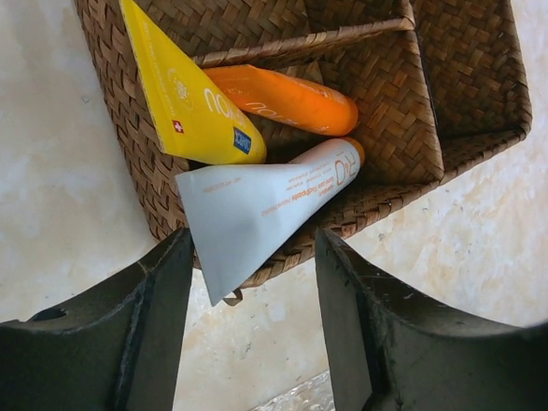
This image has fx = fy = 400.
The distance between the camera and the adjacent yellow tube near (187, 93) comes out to 12.1cm.
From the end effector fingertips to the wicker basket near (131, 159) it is 9.1cm.
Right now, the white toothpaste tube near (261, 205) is 1.5cm from the gripper tips.
